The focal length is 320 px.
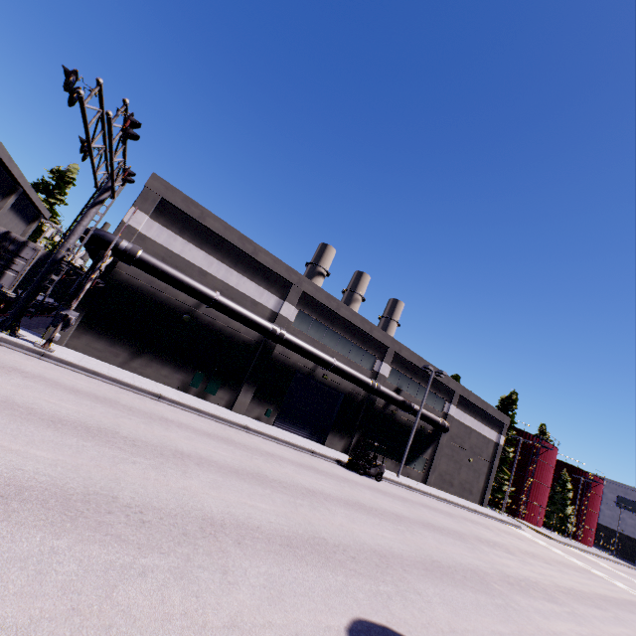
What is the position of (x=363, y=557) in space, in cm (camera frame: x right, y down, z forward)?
(112, 595, 788)

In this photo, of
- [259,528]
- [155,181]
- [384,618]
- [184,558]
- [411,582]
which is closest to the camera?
[184,558]

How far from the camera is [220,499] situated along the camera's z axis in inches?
296

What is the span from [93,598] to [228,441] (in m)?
10.4

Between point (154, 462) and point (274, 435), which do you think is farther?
point (274, 435)

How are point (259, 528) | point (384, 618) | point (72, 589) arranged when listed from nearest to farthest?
point (72, 589) → point (384, 618) → point (259, 528)

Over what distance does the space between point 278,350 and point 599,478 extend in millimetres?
72691

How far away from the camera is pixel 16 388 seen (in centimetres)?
870

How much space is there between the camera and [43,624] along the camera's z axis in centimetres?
301

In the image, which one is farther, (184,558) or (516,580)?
(516,580)

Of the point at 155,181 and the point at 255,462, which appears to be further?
the point at 155,181

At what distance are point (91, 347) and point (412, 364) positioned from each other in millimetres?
25639

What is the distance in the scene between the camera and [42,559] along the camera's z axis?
370 cm

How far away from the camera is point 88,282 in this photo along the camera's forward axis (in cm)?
1469

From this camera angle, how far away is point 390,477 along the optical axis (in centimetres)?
2431

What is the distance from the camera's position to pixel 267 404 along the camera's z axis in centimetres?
2297

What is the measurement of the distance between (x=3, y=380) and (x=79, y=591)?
824 centimetres

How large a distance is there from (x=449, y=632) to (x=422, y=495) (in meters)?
21.2

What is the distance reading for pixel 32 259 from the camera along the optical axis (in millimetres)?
15930

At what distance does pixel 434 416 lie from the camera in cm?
3055

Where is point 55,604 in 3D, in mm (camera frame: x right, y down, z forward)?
(-2683, 2927, 3246)

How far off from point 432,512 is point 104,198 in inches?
988

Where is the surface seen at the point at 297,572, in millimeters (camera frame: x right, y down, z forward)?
(-376, 4706, 5871)
